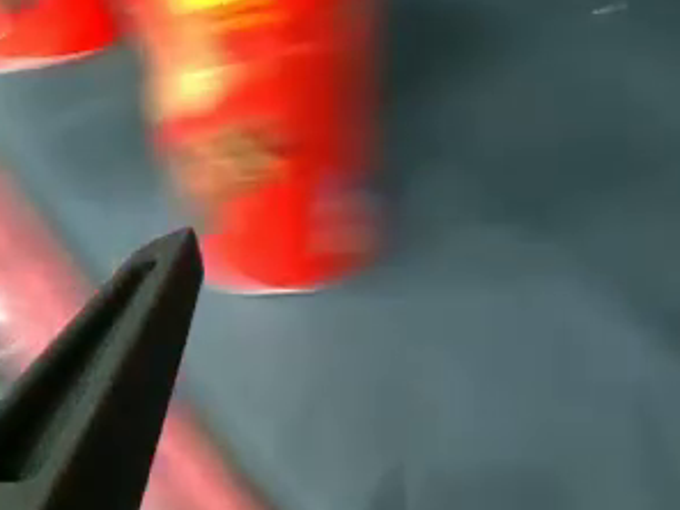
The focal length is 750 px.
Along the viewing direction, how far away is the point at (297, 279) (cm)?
28.8 cm.

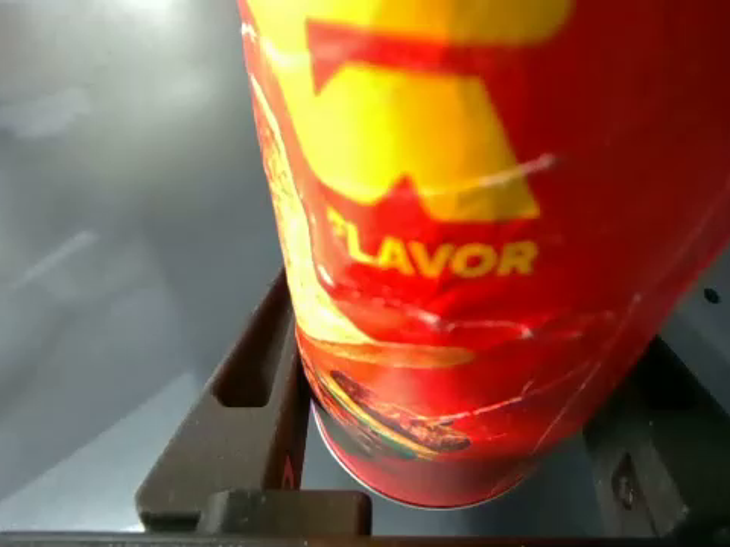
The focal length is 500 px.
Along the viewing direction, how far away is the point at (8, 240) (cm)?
21.4 cm.

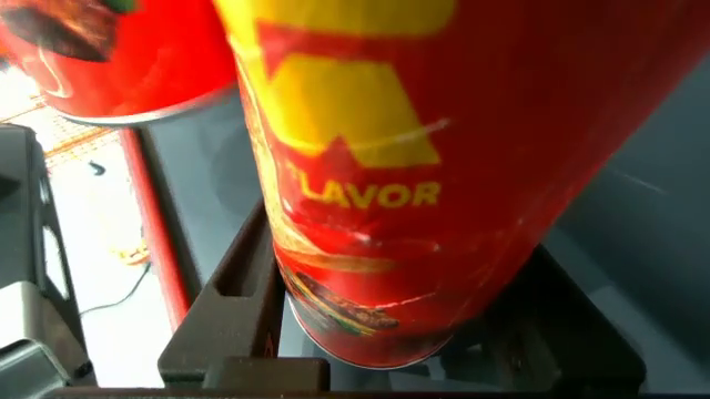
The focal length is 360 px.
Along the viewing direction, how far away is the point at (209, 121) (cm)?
19.8 cm.

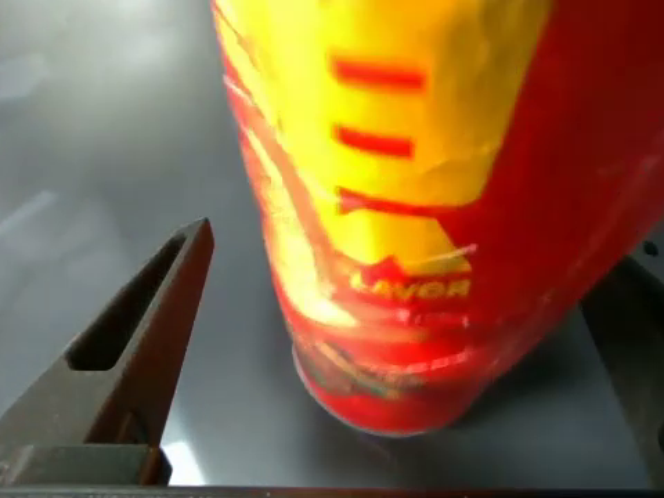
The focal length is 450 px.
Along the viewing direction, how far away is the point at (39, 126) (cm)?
22.0 cm.

